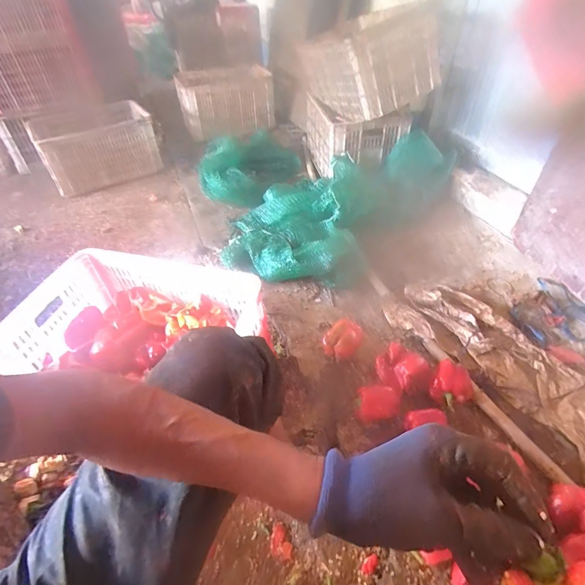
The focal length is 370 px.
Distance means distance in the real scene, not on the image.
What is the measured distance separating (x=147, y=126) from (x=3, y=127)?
0.93m

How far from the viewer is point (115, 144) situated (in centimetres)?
188.3

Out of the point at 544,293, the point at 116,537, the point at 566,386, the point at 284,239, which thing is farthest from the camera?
the point at 284,239

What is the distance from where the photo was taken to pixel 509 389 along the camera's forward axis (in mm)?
895

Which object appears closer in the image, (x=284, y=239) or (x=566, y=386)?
(x=566, y=386)

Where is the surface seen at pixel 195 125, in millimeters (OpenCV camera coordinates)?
(-616, -1067, 2345)

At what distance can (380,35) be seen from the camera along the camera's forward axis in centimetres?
126.0

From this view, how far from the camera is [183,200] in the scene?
69.45 inches

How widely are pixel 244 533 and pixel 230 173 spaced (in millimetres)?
1380

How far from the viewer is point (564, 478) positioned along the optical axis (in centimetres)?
74.5

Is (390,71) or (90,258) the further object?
(390,71)

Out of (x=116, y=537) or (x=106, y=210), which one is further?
(x=106, y=210)

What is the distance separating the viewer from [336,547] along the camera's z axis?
677 mm

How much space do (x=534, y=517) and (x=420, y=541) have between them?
7.5cm

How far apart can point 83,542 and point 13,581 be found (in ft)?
0.29

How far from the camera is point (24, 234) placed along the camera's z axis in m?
1.63

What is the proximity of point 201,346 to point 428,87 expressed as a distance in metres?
1.52

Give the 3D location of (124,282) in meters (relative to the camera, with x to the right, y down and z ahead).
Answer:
(-0.468, -0.028, 1.026)

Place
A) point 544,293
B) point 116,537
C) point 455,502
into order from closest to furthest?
point 455,502, point 116,537, point 544,293

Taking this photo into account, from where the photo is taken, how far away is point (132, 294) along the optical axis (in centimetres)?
99.3

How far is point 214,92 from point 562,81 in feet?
5.47

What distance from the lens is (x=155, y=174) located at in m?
1.95

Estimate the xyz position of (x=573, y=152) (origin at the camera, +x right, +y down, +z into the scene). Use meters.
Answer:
(0.816, -0.406, 1.068)
